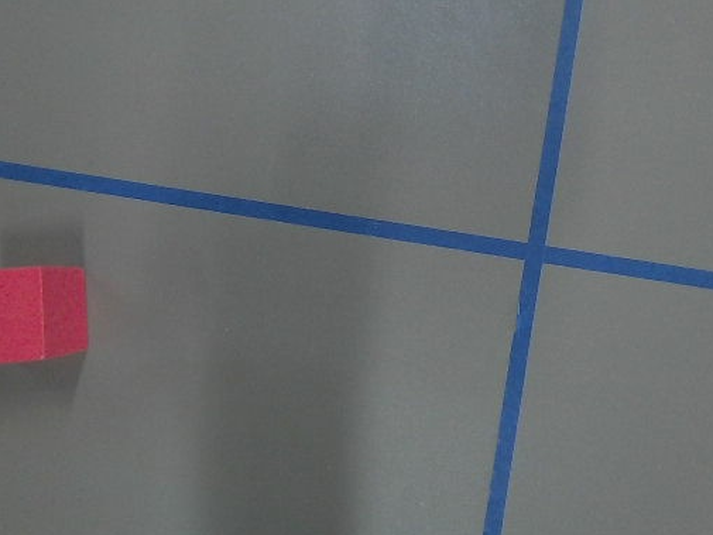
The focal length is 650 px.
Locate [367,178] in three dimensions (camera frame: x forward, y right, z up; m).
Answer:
(0.382, 0.007, 0.053)

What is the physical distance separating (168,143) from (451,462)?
0.822 feet

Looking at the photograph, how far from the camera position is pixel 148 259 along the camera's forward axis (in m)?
0.389

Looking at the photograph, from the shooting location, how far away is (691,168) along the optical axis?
0.373 meters

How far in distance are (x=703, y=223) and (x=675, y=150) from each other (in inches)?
1.78

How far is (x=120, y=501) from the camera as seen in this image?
389 millimetres

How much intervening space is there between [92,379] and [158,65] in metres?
0.192

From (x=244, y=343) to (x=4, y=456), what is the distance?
0.523 feet

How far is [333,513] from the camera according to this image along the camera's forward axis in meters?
0.382

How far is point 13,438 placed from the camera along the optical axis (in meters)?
0.392

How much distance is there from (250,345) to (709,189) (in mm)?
280

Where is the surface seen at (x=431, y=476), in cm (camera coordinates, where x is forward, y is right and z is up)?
(38.0, 4.3, -12.0)

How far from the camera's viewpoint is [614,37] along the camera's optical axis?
375 millimetres

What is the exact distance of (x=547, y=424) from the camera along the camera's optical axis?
1.235 feet

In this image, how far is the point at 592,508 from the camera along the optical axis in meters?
0.375

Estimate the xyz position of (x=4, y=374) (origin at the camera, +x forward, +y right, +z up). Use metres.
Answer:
(0.393, -0.211, -0.064)

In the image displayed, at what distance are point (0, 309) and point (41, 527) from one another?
0.460 feet

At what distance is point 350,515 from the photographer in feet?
1.253
